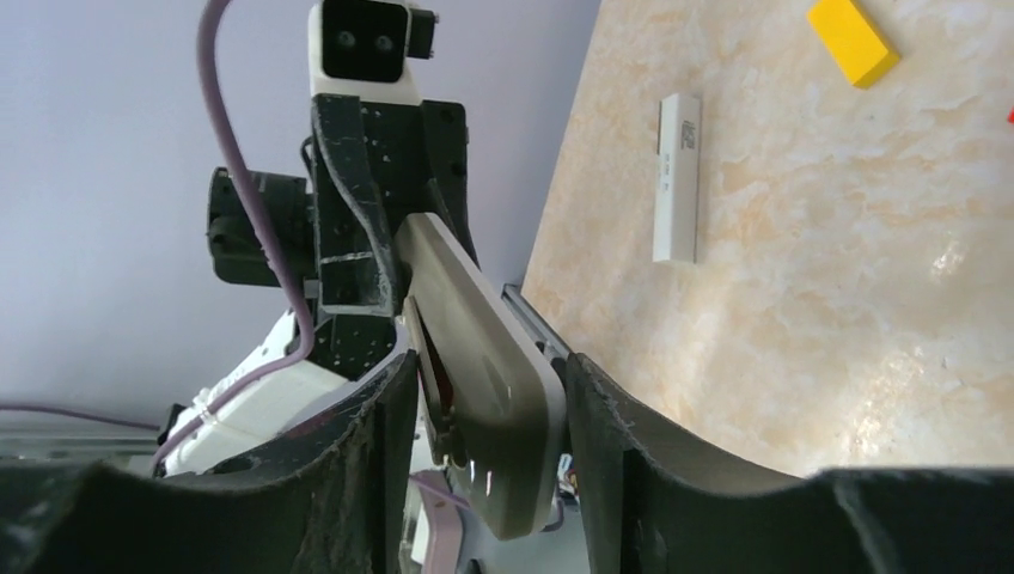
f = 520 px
A ruler laid along the slim white bar at x=678, y=179 would read about 15 centimeters.
Depth comparison of the flat yellow block at x=853, y=41 and the slim white bar at x=678, y=179: the farther is the slim white bar.
To fit around the slim white bar at x=678, y=179, the fingers should spread 3 centimeters.
